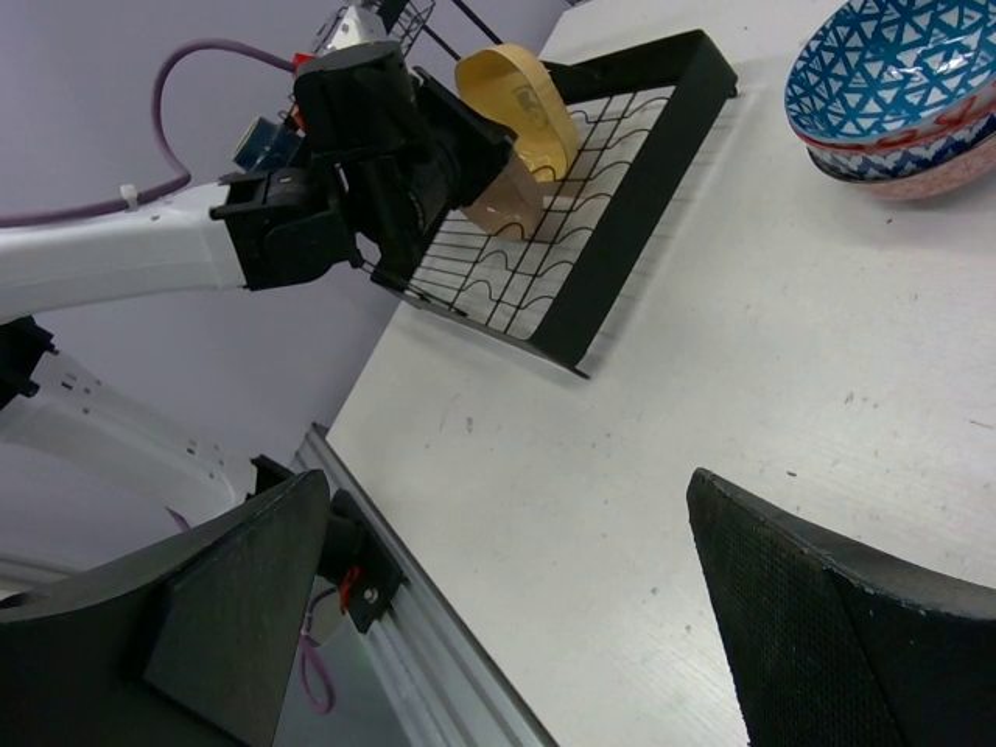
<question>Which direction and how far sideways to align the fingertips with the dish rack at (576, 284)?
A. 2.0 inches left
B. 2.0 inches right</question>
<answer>B</answer>
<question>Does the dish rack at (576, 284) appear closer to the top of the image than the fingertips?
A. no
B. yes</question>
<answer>B</answer>
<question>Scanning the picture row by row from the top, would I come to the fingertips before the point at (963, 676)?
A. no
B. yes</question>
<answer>B</answer>
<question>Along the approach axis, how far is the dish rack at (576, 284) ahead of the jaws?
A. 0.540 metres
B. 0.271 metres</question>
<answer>B</answer>
